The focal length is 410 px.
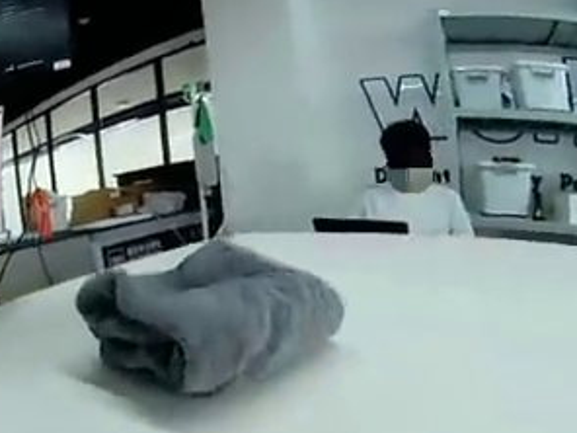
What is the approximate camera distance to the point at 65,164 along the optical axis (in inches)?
181.66

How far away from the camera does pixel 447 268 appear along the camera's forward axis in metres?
0.640

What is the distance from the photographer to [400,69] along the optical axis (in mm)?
2563

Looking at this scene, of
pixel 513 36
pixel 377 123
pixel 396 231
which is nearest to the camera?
pixel 396 231

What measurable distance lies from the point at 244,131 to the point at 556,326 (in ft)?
8.930

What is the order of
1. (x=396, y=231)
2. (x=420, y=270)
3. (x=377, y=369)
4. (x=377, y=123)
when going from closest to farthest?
(x=377, y=369), (x=420, y=270), (x=396, y=231), (x=377, y=123)

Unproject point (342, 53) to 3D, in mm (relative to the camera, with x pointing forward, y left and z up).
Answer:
(2684, -395, 1139)

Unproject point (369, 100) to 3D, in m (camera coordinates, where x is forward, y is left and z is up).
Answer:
(2.655, -0.551, 0.790)

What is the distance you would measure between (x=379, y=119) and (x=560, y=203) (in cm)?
125.7

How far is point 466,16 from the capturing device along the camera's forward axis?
6.210 feet

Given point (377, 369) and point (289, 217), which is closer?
point (377, 369)

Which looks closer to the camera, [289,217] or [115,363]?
[115,363]

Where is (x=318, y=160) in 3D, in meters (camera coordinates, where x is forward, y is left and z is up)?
(2.766, -0.208, 0.379)

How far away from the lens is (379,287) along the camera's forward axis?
21.96 inches

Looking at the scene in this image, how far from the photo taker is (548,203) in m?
2.060

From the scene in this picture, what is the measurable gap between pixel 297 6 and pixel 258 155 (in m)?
1.156

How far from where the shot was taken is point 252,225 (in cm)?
292.3

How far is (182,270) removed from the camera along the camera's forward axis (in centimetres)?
41.4

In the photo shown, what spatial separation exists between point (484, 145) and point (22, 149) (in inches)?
221.92

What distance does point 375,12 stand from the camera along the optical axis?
2.586 metres

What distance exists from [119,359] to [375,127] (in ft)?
8.377

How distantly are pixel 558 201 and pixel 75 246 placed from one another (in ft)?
8.807

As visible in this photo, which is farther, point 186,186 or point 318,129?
point 186,186
